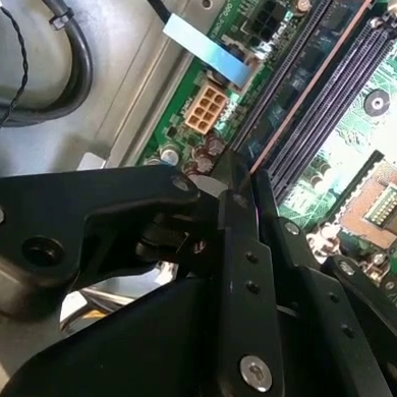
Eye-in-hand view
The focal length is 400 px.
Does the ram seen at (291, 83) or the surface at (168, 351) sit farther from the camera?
For the ram seen at (291, 83) versus the surface at (168, 351), the deeper object is the ram seen at (291, 83).

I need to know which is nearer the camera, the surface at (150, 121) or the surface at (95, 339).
Of the surface at (150, 121) and the surface at (95, 339), the camera is closer to the surface at (95, 339).

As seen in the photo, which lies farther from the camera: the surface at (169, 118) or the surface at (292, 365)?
Comparing the surface at (292, 365) and the surface at (169, 118), the more distant object is the surface at (169, 118).

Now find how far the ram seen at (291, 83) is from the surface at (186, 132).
distance from the surface at (186, 132) to the ram seen at (291, 83) is roughly 4.9 centimeters

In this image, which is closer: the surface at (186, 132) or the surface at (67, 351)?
For the surface at (186, 132) versus the surface at (67, 351), closer to the camera is the surface at (67, 351).

